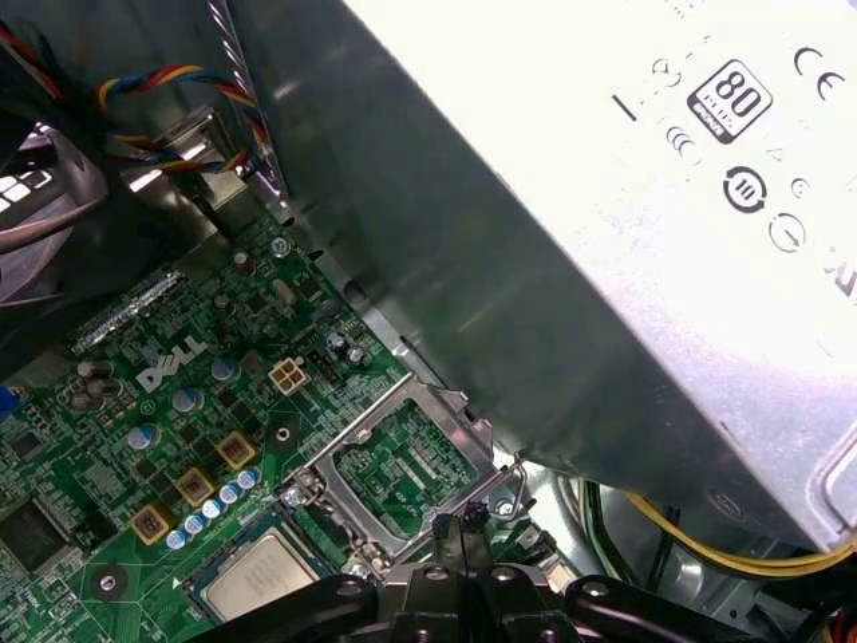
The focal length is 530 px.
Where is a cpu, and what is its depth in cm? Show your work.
Location: (260, 576)
Edges: (213, 611), (298, 550)
Span in the image = sqrt((298 - 213)^2 + (611 - 550)^2) = 105 px
Real span: about 3.4 cm
Depth = focal length * real span / span in the image = 530 * 3.4 / 105 = 17.2 cm
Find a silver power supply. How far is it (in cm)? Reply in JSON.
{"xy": [642, 228], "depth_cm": 6.9}
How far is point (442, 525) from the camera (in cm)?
13.7
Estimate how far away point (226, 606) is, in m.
0.179
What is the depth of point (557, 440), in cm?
13.3
